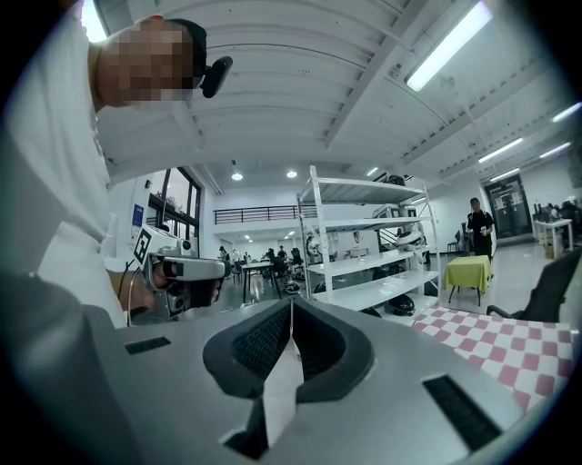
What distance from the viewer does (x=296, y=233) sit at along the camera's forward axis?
7435mm

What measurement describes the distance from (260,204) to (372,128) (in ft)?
19.793

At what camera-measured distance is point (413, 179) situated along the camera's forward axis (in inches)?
150.91

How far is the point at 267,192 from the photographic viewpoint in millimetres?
7120

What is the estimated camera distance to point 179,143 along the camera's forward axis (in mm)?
1493

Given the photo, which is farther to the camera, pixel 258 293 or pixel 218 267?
pixel 258 293

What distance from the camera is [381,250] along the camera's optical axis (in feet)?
13.696

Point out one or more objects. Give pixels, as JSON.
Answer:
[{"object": "checked cloth", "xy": [509, 341]}]

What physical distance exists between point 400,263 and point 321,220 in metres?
2.127

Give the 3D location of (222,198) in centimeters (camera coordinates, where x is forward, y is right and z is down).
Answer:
(670.8, -366.4, -175.7)

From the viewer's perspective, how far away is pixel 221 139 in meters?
1.665

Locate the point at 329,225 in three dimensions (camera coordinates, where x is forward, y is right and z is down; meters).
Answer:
(1.167, 0.326, -0.052)

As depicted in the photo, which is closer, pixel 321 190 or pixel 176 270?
pixel 176 270

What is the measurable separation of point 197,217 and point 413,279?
747.7 centimetres

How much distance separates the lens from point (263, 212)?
6.942 meters

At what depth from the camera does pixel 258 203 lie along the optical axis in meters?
6.958

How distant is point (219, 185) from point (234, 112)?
6245mm

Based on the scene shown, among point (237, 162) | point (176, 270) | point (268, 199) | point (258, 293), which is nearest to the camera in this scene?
point (176, 270)
